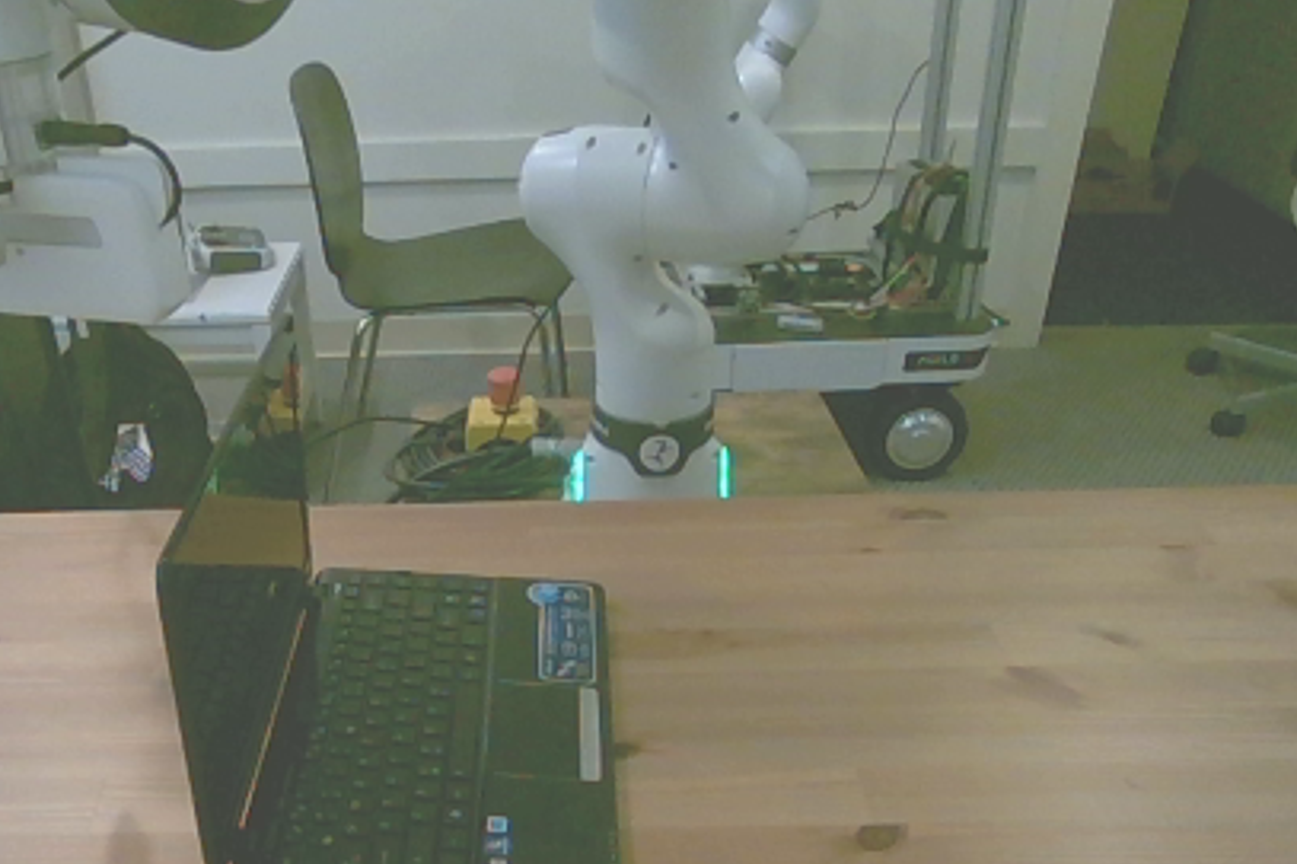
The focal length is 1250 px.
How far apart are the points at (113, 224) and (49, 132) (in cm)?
5.5
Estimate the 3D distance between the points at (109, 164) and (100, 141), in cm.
1.1
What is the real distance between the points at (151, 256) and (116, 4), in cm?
11.4
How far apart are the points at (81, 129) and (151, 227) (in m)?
0.057
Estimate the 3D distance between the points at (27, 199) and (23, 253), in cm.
2.9
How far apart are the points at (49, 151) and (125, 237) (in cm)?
5.7
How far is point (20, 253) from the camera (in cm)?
64.0
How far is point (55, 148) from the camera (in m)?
0.621
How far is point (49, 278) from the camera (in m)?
0.643
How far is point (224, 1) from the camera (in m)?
0.568
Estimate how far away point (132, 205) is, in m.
0.610
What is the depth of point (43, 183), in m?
0.616
